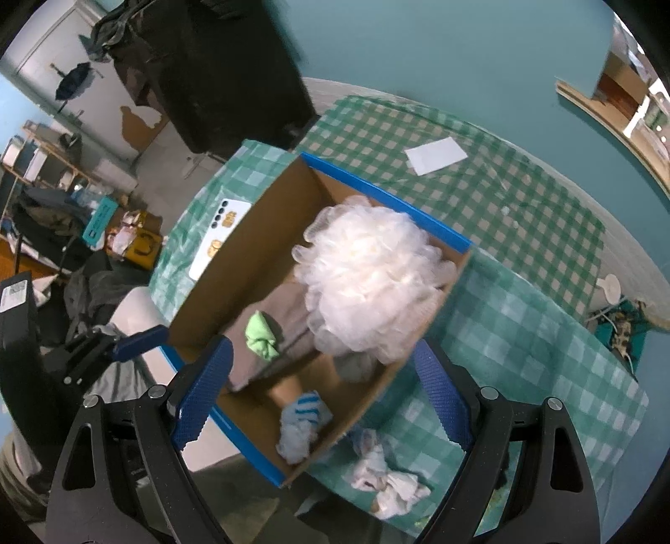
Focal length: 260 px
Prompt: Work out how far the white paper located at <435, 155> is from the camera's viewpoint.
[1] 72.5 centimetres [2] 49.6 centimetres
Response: [1]

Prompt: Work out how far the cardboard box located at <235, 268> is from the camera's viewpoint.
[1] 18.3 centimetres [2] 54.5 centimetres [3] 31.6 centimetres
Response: [3]

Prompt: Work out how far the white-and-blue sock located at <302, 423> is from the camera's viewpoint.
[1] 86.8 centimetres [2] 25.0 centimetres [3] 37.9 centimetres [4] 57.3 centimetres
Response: [2]

